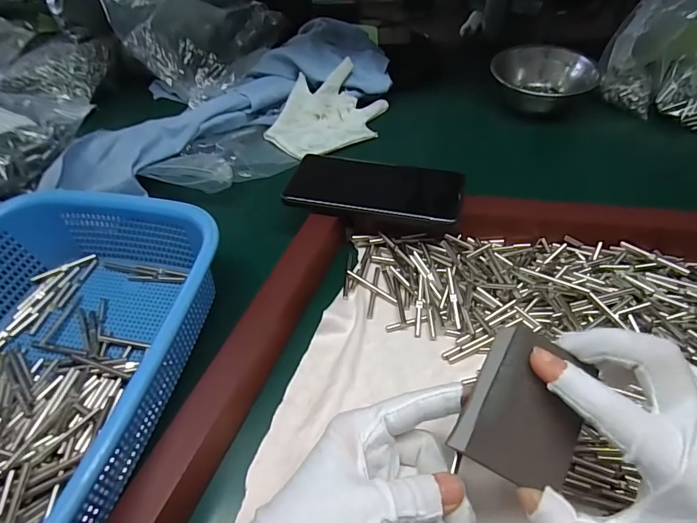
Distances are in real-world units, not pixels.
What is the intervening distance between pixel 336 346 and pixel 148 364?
13.7cm

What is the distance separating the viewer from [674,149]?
0.50 meters

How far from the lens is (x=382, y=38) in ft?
2.18

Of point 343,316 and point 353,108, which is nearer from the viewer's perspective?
point 343,316

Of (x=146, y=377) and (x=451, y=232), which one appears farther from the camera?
(x=451, y=232)

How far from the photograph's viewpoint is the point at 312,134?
0.52 m

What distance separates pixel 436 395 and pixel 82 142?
1.619 ft

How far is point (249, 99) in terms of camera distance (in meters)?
0.52

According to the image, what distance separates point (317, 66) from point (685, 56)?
1.433 feet

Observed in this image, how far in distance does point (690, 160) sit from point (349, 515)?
1.867 feet

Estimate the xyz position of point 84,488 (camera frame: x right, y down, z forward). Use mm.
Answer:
(-130, 111, 209)

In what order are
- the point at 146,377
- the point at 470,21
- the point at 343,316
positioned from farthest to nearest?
the point at 470,21
the point at 343,316
the point at 146,377

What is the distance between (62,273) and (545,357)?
1.339ft

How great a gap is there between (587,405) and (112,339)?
0.34 metres

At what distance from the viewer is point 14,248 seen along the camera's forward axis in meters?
0.36

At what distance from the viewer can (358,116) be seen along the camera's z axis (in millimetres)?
536

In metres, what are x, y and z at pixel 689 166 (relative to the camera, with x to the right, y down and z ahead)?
(0.415, -0.116, 0.497)

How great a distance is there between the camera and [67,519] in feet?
0.66

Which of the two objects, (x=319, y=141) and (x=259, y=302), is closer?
(x=259, y=302)

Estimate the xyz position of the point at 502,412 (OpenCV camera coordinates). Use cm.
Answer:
(7.3, 7.2, 19.7)

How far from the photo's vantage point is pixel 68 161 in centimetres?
47.6

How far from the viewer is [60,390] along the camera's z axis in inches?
12.07

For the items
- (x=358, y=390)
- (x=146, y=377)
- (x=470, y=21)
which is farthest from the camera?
(x=470, y=21)
